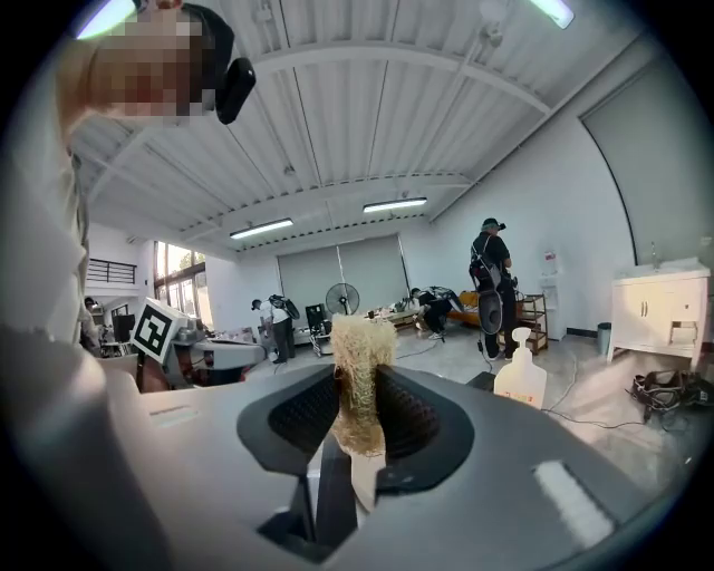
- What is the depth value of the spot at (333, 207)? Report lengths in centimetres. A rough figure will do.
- 307 centimetres.
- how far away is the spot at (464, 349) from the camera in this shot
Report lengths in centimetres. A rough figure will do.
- 216 centimetres.
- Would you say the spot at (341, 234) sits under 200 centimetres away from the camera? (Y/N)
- N.
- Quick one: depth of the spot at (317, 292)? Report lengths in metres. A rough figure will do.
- 4.21 metres.
